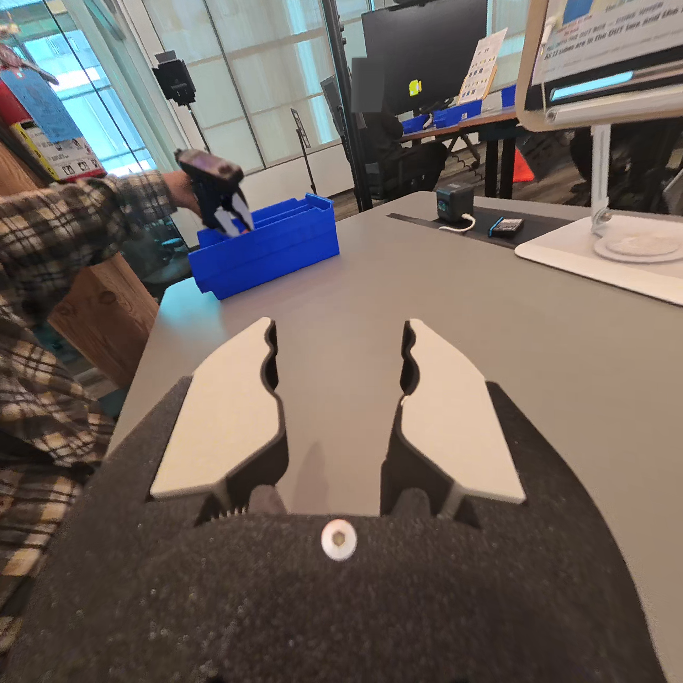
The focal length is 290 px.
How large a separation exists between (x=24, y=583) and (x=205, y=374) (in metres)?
0.29

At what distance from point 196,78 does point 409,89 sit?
2.86 m

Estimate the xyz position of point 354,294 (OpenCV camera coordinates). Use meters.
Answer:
(0.020, -0.073, 0.443)

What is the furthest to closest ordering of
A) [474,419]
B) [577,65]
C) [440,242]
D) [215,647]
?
[440,242], [577,65], [474,419], [215,647]

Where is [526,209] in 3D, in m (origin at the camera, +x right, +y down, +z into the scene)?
(0.344, -0.246, 0.532)

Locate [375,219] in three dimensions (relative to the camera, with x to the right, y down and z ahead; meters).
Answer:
(0.087, -0.315, 0.739)

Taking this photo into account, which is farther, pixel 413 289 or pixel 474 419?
pixel 413 289

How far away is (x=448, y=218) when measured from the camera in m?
0.58

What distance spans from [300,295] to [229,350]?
398 mm

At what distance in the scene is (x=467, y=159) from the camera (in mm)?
4676

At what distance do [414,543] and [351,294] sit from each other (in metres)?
0.41

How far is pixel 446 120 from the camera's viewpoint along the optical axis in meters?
2.15

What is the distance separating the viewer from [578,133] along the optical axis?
1.85 metres

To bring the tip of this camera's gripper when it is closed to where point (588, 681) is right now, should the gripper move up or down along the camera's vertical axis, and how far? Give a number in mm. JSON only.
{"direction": "down", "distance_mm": 52}

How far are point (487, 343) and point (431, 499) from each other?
25.6 centimetres

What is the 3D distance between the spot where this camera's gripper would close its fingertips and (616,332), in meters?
0.27

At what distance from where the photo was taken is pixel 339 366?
31.8 centimetres

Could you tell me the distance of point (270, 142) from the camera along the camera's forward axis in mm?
4517

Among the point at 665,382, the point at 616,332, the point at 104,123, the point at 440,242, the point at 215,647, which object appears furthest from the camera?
the point at 104,123

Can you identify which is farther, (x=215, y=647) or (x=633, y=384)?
(x=633, y=384)

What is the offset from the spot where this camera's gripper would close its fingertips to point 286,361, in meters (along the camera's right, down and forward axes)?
(-0.067, 0.034, 0.208)

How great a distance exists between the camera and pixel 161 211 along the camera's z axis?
0.53 metres

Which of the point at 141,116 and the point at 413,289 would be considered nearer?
the point at 413,289

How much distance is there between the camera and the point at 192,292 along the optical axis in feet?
2.15

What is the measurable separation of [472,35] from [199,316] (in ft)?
16.95

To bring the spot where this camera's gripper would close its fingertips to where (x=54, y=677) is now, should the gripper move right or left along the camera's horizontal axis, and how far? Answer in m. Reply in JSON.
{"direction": "left", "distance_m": 0.036}

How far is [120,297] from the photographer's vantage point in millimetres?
730
